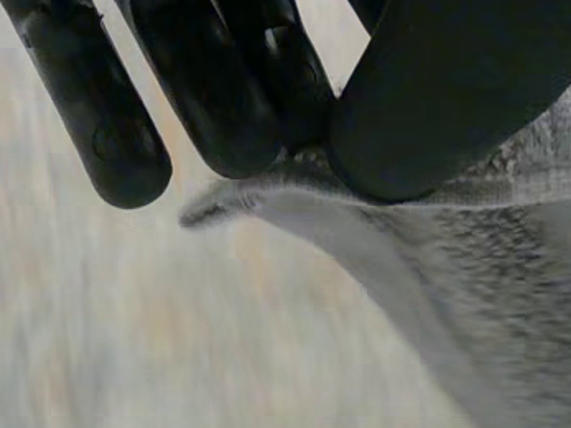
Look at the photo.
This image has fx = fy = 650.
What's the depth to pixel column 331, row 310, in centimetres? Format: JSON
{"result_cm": 53}
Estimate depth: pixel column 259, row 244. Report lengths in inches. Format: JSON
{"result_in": 22}
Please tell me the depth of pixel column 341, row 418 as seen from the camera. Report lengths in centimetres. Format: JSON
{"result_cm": 51}
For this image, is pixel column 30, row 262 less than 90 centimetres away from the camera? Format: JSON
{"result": true}
